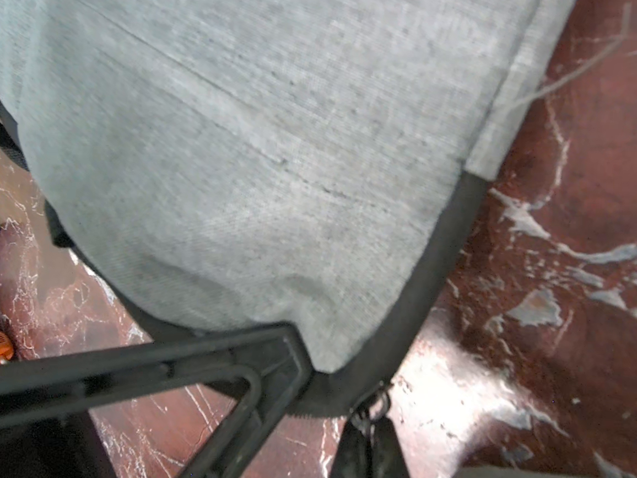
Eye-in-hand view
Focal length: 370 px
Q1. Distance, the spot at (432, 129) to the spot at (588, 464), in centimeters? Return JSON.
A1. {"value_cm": 9.6}

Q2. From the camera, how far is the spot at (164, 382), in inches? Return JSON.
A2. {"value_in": 3.6}

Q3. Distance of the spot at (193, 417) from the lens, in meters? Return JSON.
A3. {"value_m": 0.208}

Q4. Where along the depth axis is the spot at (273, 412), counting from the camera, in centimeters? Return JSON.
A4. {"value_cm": 9.7}

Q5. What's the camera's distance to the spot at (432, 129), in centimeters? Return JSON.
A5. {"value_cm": 9.0}

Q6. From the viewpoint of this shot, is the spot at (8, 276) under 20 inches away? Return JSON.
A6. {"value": true}

